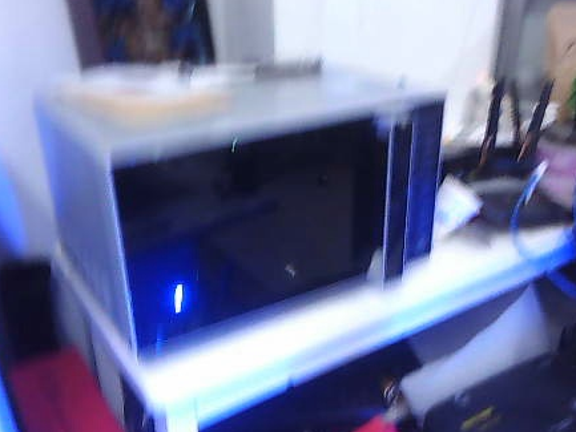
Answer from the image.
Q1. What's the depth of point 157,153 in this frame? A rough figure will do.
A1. 24 inches

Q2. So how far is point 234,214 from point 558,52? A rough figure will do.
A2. 40 inches

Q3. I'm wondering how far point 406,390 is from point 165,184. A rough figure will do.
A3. 24 inches

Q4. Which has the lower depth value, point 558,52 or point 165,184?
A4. point 165,184

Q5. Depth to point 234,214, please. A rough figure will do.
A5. 27 inches

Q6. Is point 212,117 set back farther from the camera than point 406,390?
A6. nope

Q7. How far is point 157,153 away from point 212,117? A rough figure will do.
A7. 4 inches

